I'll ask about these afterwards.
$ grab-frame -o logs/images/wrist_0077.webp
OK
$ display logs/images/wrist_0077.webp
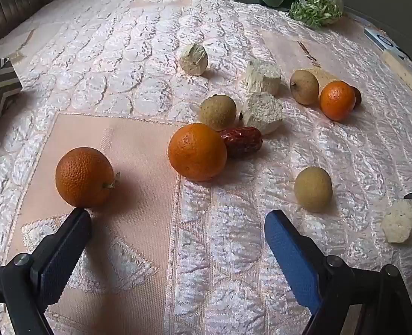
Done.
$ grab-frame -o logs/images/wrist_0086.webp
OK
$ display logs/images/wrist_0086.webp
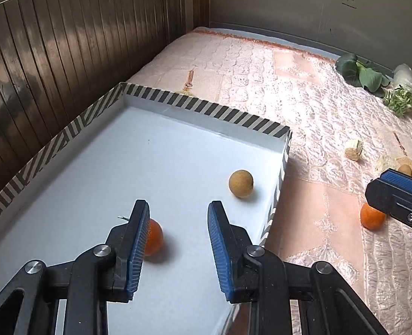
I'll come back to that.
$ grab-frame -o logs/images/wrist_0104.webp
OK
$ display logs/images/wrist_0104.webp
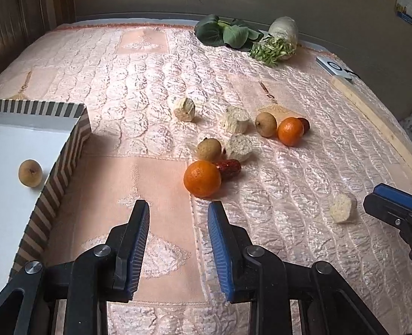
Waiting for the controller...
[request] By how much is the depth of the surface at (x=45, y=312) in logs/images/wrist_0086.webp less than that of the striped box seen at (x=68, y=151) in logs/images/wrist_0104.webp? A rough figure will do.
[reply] 12 cm
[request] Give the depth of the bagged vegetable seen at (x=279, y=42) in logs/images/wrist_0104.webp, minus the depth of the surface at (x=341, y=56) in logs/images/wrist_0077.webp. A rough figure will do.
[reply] 14 cm
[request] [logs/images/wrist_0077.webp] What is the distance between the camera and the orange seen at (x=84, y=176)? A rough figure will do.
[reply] 10 cm
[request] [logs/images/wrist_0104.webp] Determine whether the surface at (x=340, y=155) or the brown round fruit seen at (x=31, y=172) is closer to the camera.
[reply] the brown round fruit seen at (x=31, y=172)
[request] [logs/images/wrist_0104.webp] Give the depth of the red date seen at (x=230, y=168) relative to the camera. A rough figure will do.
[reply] 21 cm
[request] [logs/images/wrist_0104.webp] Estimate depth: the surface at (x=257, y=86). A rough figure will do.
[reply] 35 cm
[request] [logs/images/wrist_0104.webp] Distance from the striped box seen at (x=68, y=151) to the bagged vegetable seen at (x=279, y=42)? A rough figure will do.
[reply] 41 cm
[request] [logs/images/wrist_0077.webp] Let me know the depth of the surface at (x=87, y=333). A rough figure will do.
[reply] 8 cm
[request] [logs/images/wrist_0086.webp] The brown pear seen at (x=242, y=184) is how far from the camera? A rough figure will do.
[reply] 20 cm
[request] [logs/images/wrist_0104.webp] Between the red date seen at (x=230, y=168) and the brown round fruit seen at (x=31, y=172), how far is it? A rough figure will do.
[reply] 18 cm
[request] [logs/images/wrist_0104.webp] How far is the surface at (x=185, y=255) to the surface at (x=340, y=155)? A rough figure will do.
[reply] 24 cm
